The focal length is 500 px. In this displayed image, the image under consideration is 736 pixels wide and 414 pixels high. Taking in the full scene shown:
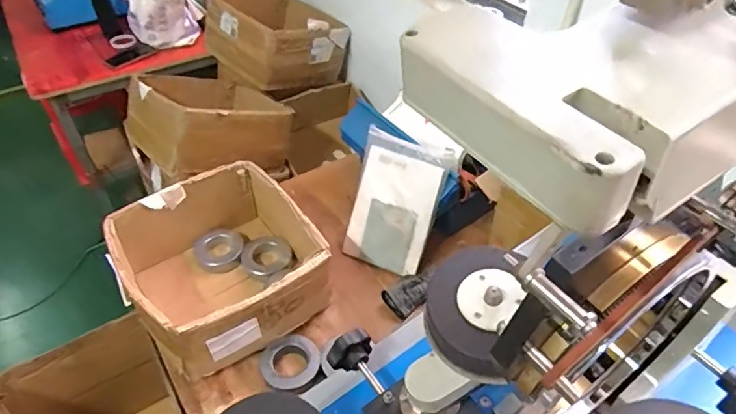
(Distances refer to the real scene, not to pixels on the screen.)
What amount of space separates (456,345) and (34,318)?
1.814 meters

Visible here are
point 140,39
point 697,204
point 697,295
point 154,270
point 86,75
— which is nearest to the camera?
point 697,204

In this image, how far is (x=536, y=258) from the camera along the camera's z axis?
259mm

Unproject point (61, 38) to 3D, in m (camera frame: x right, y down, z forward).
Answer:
(-1.140, -0.625, 1.860)

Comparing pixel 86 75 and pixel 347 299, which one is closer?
pixel 347 299

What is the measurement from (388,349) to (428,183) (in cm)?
39.5

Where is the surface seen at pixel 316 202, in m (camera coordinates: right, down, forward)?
(-0.139, -0.013, 1.361)

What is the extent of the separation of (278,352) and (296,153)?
0.915 m

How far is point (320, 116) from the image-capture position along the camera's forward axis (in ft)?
5.437

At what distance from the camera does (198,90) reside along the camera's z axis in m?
1.478

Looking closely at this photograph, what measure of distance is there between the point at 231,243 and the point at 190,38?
1.009m

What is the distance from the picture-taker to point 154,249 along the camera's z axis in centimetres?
106.4

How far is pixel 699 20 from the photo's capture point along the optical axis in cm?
18.9

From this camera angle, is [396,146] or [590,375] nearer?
[590,375]

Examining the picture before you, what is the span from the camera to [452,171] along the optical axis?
40.03 inches

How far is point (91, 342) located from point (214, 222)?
0.332 meters

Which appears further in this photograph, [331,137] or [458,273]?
[331,137]

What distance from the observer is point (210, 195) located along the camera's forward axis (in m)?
1.076

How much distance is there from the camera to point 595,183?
15.5cm

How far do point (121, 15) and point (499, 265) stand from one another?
186.6 centimetres

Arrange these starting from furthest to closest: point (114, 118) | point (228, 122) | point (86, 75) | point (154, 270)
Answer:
point (114, 118) > point (86, 75) > point (228, 122) > point (154, 270)

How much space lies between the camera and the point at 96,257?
6.188 ft

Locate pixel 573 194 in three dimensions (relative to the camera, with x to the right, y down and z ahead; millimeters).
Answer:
(67, -4, 164)
